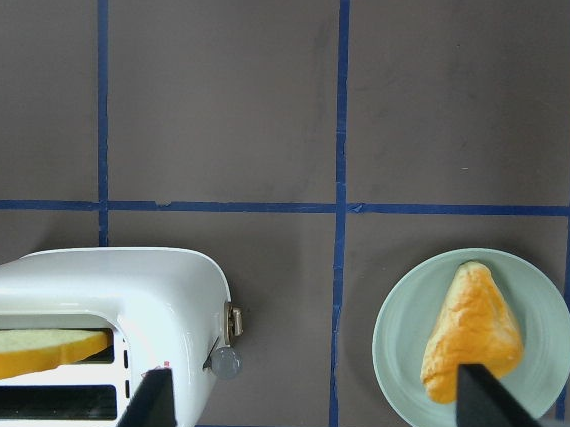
Q: Checking: how far is the surface at (556, 179) from the surface at (541, 244)? Tell me briefly.
A: Around 68mm, point to point.
Q: farther from camera: the surface at (363, 324) or the surface at (86, 403)? Tell me briefly.
A: The farther one is the surface at (363, 324).
Q: Let me know the depth of the surface at (537, 350). Tell me briefly.
A: Around 480mm.
Q: Please determine how far apart the surface at (291, 236) and the surface at (537, 350) are. Tell me briefly.
A: Roughly 276mm in a straight line.
Q: Distance between the surface at (363, 324) and the surface at (86, 403) please
Tell me briefly.
A: Approximately 270mm.
Q: Quick one: depth of the surface at (541, 244)? Tell me briefly.
A: The surface at (541, 244) sits about 480mm away.
Q: The surface at (291, 236) is how far from the camera? Tell me briefly.
A: That's 482mm.
Q: Checking: how far is the surface at (307, 384) from my camera right now? Tell me briefly.
A: Around 494mm.
